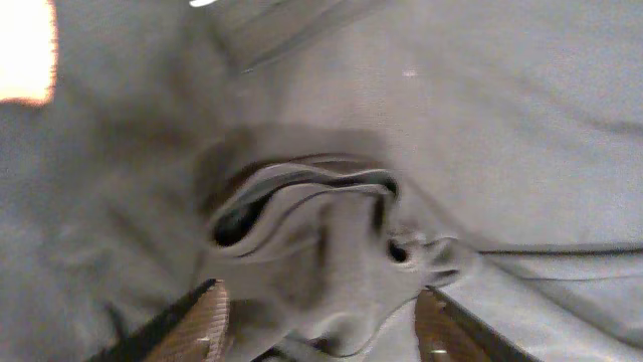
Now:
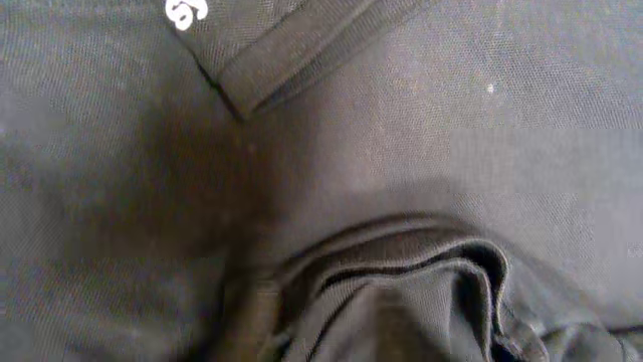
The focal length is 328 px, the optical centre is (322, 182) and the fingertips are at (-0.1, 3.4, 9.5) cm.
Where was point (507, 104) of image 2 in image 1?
[421, 86]
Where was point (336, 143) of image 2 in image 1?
[300, 98]
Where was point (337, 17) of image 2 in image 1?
[310, 11]
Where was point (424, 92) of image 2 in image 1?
[364, 70]
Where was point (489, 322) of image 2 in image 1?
[386, 224]
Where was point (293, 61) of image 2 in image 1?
[277, 38]
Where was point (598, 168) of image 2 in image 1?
[476, 139]
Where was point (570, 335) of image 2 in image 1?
[443, 245]
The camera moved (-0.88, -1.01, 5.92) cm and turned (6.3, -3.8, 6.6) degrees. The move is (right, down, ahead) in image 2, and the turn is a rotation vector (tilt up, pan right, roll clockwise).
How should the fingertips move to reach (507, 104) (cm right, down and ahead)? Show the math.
Same point in image 1: (421, 86)
Lens distortion: small
Without the rotation = (421, 86) rotated by (-6.3, 3.8, -6.6) degrees = (432, 111)
Disparity in x = 432 - 507 = -75 px
Pixels from centre = 432 - 322 = 110 px
Depth = (focal length * move right - pixels from centre * move ahead) / disparity = (328 * (-0.88) - 110 * 5.92) / (-75) = (-288.64 - 651.2) / (-75) = -939.84 / (-75) = 12.5 cm
Right of the camera = (x - centre x) * depth / focal length = (507 - 322) * 12.5 / 328 = 7.1 cm
Down from the camera = (y - centre y) * depth / focal length = (104 - 182) * 12.5 / 328 = -3.0 cm
Offset = (right, down, depth) - fingertips = (7.1, -3.0, 12.5) - (-0.1, 3.4, 9.5) = (7.2, -6.4, 3.0) cm
Is that point where the fingertips would close? no
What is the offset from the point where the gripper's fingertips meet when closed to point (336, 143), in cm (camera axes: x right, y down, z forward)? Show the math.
Same point in image 1: (300, 98)
Lens distortion: small
Without the rotation = (300, 98) rotated by (-6.3, 3.8, -6.6) degrees = (315, 137)
Disparity in x = 315 - 336 = -21 px
Pixels from centre = 315 - 322 = -7 px
Depth = (focal length * move right - pixels from centre * move ahead) / disparity = (328 * (-0.88) - (-7) * 5.92) / (-21) = (-288.64 - (-41.44)) / (-21) = -247.2 / (-21) = 11.8 cm
Right of the camera = (x - centre x) * depth / focal length = (336 - 322) * 11.8 / 328 = 0.5 cm
Down from the camera = (y - centre y) * depth / focal length = (143 - 182) * 11.8 / 328 = -1.4 cm
Offset = (right, down, depth) - fingertips = (0.5, -1.4, 11.8) - (-0.1, 3.4, 9.5) = (0.6, -4.8, 2.3) cm
Is that point where the fingertips would close? no
